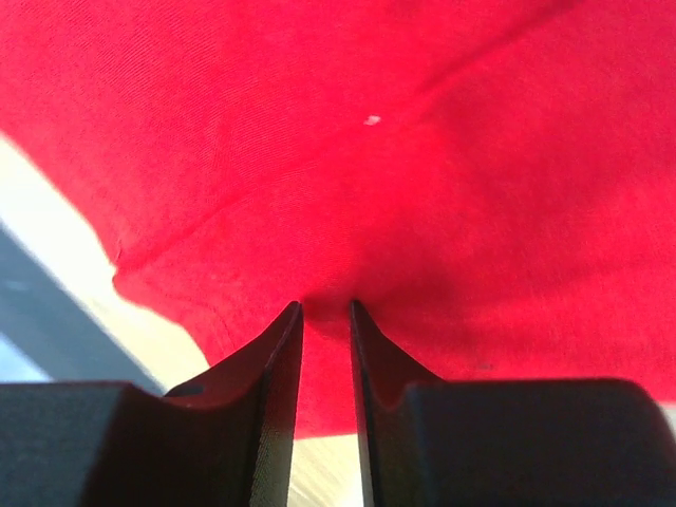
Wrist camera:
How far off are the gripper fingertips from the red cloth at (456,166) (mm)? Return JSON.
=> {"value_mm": 69}
